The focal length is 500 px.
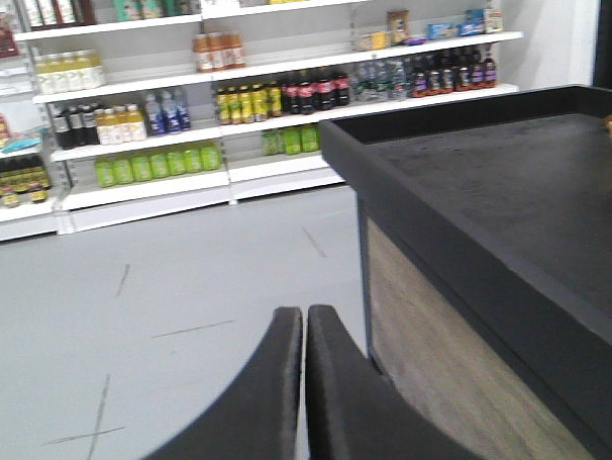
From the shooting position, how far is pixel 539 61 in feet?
9.447

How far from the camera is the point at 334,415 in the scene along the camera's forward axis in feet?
0.245

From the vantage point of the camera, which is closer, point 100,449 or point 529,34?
point 100,449

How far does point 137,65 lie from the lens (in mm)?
2781

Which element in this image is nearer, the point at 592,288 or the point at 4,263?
the point at 592,288

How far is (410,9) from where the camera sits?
2.996 meters

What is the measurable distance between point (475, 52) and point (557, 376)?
114.60 inches

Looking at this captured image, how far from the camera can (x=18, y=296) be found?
6.888ft

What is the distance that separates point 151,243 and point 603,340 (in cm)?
228.5

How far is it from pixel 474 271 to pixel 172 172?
2.513 metres

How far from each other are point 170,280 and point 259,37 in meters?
1.559

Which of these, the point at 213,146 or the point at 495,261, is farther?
the point at 213,146

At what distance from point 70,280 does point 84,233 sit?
0.535m

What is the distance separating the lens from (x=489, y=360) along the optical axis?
0.735 metres

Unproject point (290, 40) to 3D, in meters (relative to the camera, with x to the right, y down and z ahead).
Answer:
(-0.093, -1.111, 2.915)

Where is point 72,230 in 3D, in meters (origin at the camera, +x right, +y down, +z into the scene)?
(-1.254, 0.000, 2.684)

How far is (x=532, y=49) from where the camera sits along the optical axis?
2913mm

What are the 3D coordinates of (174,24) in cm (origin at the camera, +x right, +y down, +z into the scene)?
(-72.8, -113.4, 274.0)

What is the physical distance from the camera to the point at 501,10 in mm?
3091

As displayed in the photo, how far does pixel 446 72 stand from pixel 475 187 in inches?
86.95

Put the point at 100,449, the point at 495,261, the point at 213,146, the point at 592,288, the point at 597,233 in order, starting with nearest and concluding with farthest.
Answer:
the point at 495,261 < the point at 592,288 < the point at 597,233 < the point at 100,449 < the point at 213,146

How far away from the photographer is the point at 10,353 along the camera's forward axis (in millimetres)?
1737

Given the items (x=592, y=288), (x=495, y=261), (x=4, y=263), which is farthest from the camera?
(x=4, y=263)
